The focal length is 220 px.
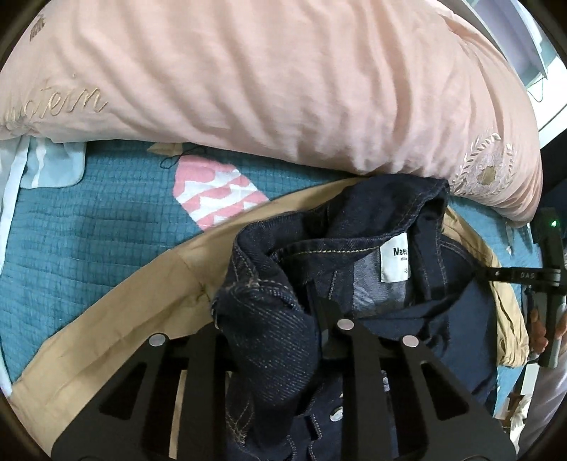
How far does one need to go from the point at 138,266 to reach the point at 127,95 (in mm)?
117

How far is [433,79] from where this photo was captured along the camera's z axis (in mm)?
99

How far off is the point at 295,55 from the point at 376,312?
18.9 centimetres

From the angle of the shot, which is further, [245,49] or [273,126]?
[273,126]

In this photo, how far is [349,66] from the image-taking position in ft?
0.303

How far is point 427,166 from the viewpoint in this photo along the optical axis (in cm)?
15.7

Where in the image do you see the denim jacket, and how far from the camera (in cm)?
[269, 340], 6.3 cm

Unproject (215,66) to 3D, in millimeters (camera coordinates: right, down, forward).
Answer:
(-35, -83, 83)

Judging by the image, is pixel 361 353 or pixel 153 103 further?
pixel 153 103

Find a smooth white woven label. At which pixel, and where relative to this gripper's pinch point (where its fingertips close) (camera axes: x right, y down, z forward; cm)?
(393,262), offset (10.0, -0.7, 5.0)

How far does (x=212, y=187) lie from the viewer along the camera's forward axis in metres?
0.171

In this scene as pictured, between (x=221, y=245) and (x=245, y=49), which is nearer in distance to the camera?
(x=245, y=49)

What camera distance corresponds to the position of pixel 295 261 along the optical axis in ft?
0.402

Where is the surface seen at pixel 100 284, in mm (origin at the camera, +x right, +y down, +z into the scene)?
(-139, 40, 119)

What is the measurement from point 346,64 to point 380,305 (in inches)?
6.99

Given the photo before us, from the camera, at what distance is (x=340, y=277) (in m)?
0.155

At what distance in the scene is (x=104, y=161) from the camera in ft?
0.480

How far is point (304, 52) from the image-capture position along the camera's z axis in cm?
8.5

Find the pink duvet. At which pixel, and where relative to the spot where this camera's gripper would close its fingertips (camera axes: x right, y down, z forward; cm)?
[284, 78], offset (0.0, -11.5, -3.6)

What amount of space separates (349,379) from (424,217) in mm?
210
